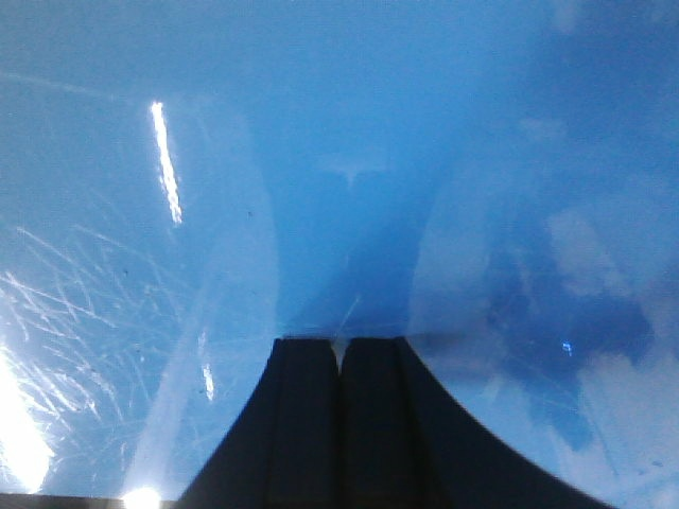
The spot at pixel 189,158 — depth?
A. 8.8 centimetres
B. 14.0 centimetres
A
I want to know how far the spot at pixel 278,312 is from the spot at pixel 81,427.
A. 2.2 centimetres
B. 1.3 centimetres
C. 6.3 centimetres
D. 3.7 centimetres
C
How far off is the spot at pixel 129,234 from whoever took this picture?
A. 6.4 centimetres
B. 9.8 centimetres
B
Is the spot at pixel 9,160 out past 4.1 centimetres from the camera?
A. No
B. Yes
B
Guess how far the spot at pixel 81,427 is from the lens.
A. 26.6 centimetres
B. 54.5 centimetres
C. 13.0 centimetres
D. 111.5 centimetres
C
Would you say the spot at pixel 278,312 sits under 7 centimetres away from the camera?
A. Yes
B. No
B
